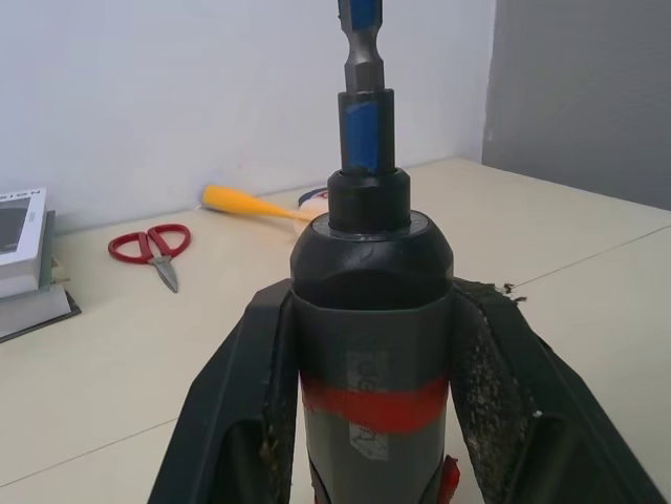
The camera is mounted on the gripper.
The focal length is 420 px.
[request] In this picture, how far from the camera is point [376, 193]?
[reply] roughly 3.1 in
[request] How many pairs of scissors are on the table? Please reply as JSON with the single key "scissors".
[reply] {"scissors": 1}
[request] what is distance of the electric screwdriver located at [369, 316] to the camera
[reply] roughly 3.0 in
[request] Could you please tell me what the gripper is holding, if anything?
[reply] A dark grey powered tool with a bit
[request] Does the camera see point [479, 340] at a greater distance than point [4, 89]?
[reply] no
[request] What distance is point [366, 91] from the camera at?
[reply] roughly 3.0 in
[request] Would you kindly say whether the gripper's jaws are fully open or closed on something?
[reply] Closed on an object
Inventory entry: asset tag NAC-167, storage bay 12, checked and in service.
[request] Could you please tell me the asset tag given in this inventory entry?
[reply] NAC-167
